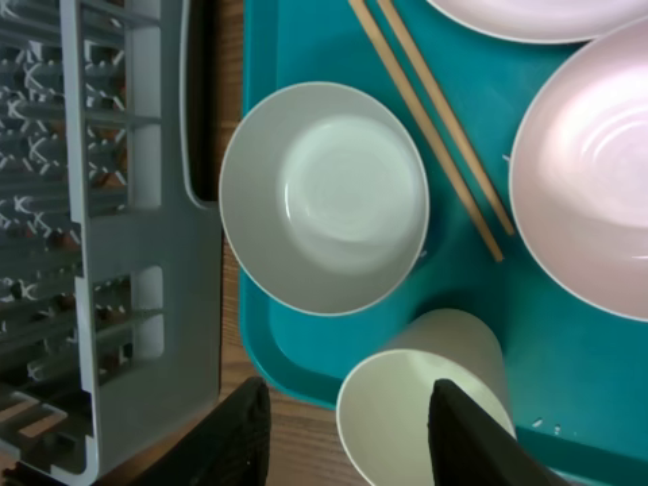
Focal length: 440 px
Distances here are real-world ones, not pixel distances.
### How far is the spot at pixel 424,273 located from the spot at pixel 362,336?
61 millimeters.

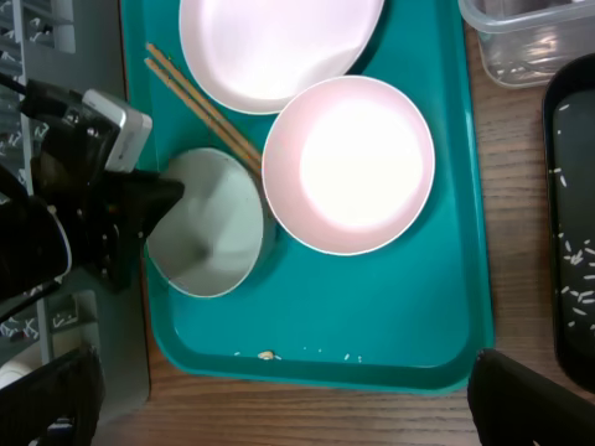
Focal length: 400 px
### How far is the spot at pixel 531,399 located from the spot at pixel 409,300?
234 millimeters.

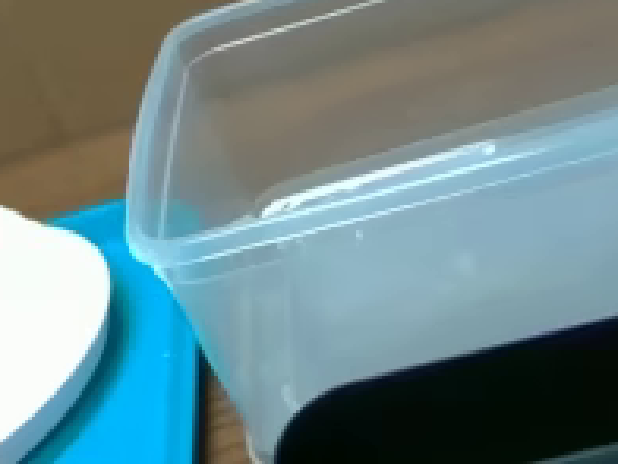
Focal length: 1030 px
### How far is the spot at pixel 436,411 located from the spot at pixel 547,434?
35 millimeters.

